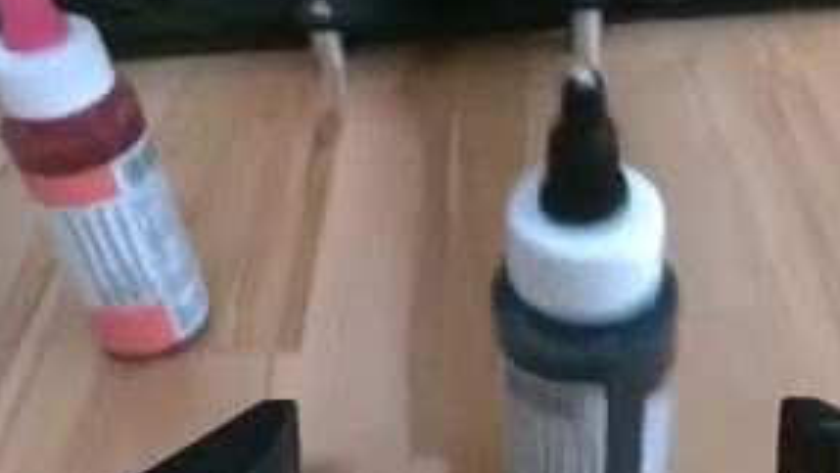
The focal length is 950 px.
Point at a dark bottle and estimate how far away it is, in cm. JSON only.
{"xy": [588, 371], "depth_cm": 16.6}
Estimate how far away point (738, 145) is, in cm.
33.1
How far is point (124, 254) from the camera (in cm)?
25.2
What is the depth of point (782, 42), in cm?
37.7
